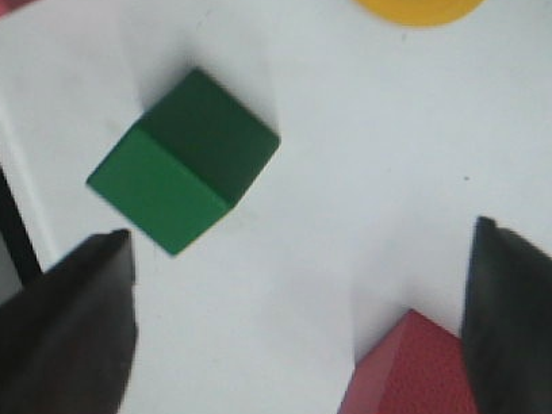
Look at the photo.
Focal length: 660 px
Do you think the green cube at 183,165 is narrow enough for the gripper fingers if they open to 6in?
[1] No [2] Yes
Answer: [2]
If the camera stays put, does the green cube at 183,165 need to go right or left to end up horizontally centred?
[1] right [2] left
Answer: [1]
